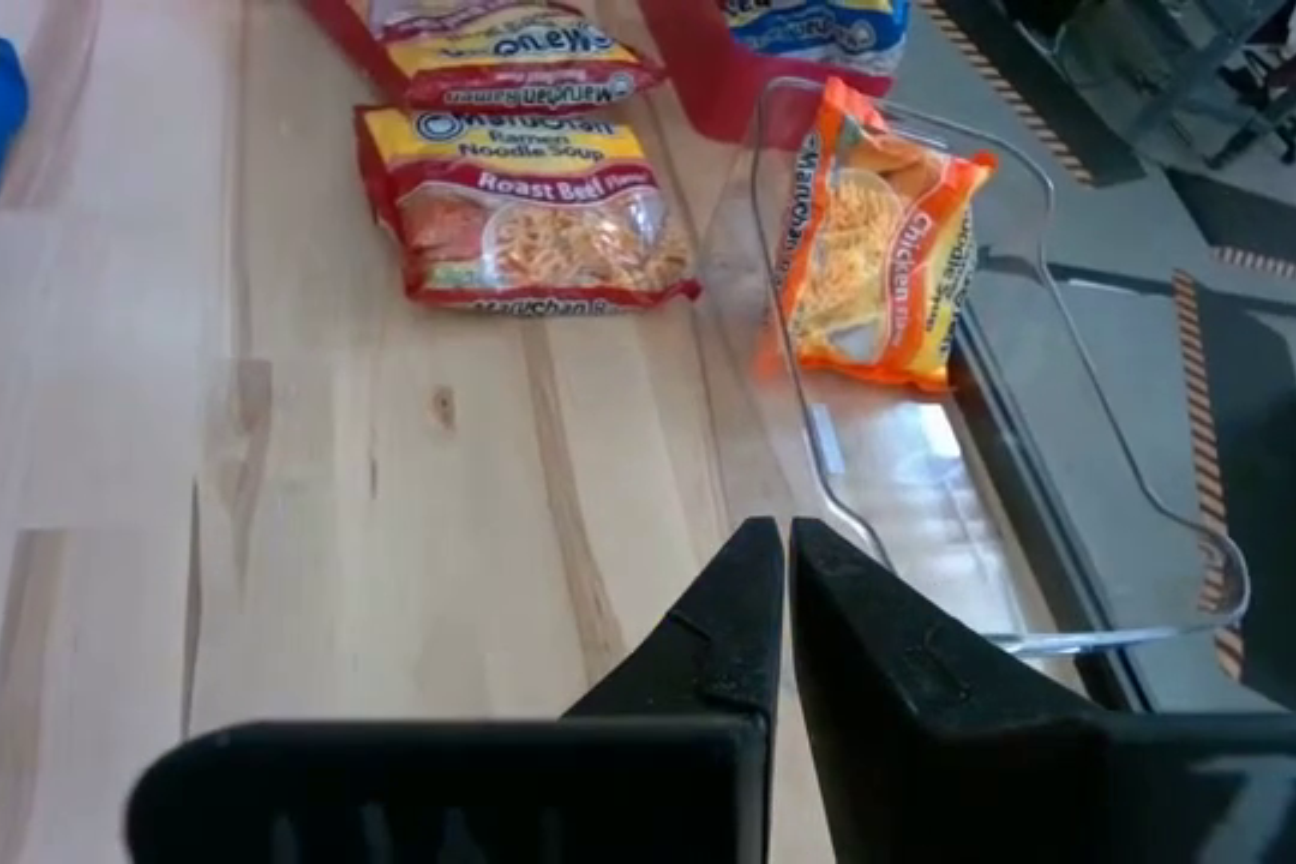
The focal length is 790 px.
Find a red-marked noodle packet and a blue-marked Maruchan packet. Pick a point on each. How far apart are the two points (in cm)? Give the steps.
Red-marked noodle packet: at (519, 202), depth ≈ 34.1 cm
Blue-marked Maruchan packet: at (838, 37), depth ≈ 43.7 cm
Offset across the image ≈ 19.5 cm
Depth offset = 43.7 − 34.1 = 9.6 cm
Straight-line distance = √(offset across the image² + depth offset²) = √(19.5² + 9.6²) = 21.7 cm
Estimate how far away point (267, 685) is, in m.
0.238
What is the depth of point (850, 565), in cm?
8.8
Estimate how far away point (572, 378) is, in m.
0.344
